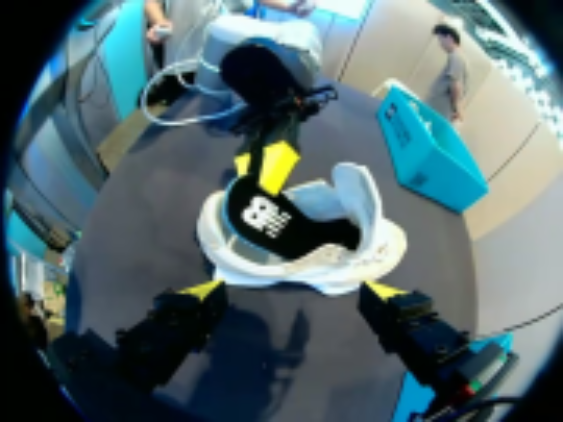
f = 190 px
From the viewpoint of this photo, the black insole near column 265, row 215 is 15 cm away.
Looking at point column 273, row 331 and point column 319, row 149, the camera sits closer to point column 273, row 331.
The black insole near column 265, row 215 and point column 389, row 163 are 41 cm apart.
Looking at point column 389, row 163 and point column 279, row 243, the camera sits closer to point column 279, row 243.
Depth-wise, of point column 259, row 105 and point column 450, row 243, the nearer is point column 259, row 105.
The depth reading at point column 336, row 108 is 51 cm.
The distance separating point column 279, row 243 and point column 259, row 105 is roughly 15 cm.
